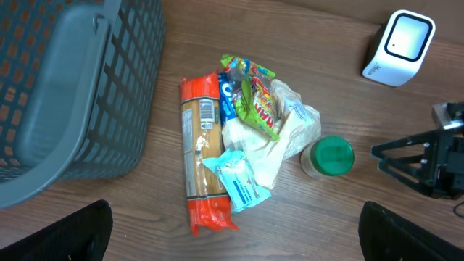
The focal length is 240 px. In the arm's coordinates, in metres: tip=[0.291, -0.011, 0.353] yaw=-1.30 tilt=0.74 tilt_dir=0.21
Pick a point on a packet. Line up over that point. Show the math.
Packet: pixel (229, 166)
Where the gripper would land: (221, 202)
Gap right in the picture ≈ 0.011 m
Gap up in the picture ≈ 0.058 m
Picture right, in the arm's axes = (cos(yaw), sin(yaw)) = (cos(-1.30), sin(-1.30)) = (0.267, -0.964)
Picture up, in the arm's axes = (-sin(yaw), cos(yaw)) = (0.964, 0.267)
Move = gap right * picture right + gap up * picture up = 0.011 * (0.267, -0.964) + 0.058 * (0.964, 0.267) = (0.059, 0.005) m
Goal = tip + move = (0.291, -0.011) + (0.059, 0.005) = (0.350, -0.006) m
Distance to move = sqrt(0.059^2 + 0.005^2) = 0.059 m
Lined up before moving (within 0.02 m)? 0.059 >= 0.02, so no
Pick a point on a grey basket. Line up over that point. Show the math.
Grey basket: pixel (90, 75)
Where the gripper would land: (221, 202)
Gap right in the picture ≈ -0.120 m
Gap up in the picture ≈ 0.109 m
Picture right, in the arm's axes = (cos(yaw), sin(yaw)) = (cos(-1.30), sin(-1.30)) = (0.267, -0.964)
Picture up, in the arm's axes = (-sin(yaw), cos(yaw)) = (0.964, 0.267)
Move = gap right * picture right + gap up * picture up = -0.120 * (0.267, -0.964) + 0.109 * (0.964, 0.267) = (0.073, 0.145) m
Goal = tip + move = (0.291, -0.011) + (0.073, 0.145) = (0.364, 0.134) m
Distance to move = sqrt(0.073^2 + 0.145^2) = 0.162 m
Lined up before moving (within 0.02 m)? 0.162 >= 0.02, so no
